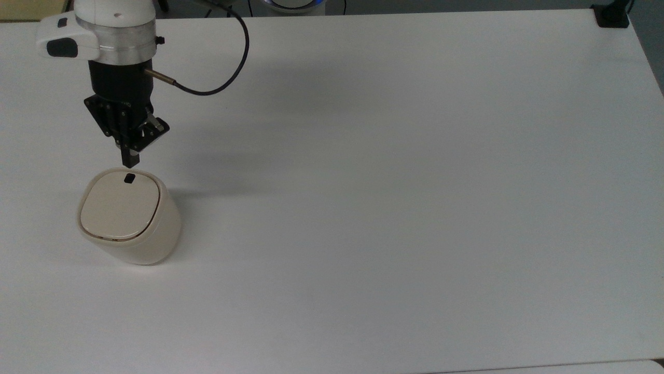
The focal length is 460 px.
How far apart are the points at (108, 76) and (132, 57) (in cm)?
4.2
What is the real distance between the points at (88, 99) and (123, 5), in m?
0.184
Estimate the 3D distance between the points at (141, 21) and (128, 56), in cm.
4.5
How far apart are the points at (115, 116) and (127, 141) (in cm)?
3.8
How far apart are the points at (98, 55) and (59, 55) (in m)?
0.040
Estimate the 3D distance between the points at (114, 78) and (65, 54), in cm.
5.6
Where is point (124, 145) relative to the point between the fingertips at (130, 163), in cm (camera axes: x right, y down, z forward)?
0.8, -2.4, -3.8
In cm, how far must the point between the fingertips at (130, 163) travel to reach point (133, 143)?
5.0
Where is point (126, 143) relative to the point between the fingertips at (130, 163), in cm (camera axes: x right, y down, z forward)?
1.2, -2.5, -4.1
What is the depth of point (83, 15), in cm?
50.8
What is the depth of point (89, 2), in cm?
49.7
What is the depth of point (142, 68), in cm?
57.7
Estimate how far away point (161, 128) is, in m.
0.620
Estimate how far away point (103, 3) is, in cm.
49.7
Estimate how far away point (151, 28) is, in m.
0.546
